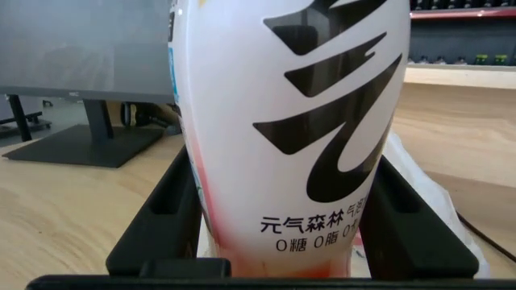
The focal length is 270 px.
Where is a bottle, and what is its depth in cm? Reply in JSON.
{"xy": [294, 121], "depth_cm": 6.0}
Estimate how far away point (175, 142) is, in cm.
56.1
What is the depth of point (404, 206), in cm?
8.4
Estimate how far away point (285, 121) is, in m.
0.06
